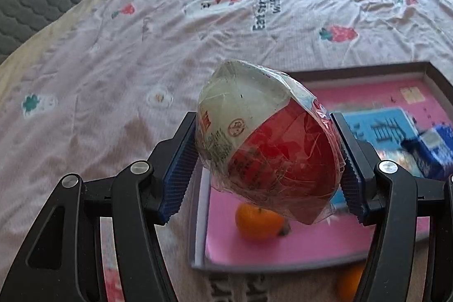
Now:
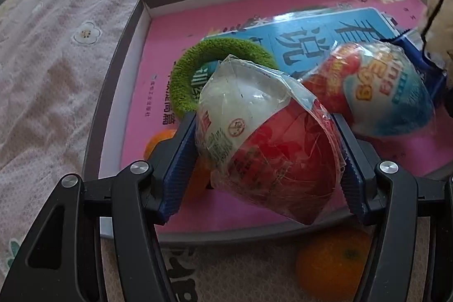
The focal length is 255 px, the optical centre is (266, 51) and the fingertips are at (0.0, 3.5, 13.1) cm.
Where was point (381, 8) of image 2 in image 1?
[405, 107]
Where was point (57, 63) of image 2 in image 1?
[134, 121]
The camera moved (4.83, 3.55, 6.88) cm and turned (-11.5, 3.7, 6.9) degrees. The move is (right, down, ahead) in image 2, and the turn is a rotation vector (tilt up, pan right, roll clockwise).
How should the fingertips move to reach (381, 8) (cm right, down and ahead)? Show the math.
Match in image 1: (405, 107)
Lens distortion: too large to triangulate
Depth by eye ≈ 23.3 cm
Right of the camera ≈ 11.4 cm
Down from the camera ≈ -4.3 cm
Offset = (right, down, depth) - fingertips = (11.4, -4.3, 23.3) - (0.0, 3.5, 13.1) = (11.4, -7.8, 10.2) cm
Between the fingers? no
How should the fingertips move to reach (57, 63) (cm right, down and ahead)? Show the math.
Match in image 1: (134, 121)
Lens distortion: too large to triangulate
Depth by eye ≈ 19.5 cm
Right of the camera ≈ -21.3 cm
Down from the camera ≈ 1.2 cm
Offset = (right, down, depth) - fingertips = (-21.3, 1.2, 19.5) - (0.0, 3.5, 13.1) = (-21.3, -2.3, 6.4) cm
Between the fingers? no
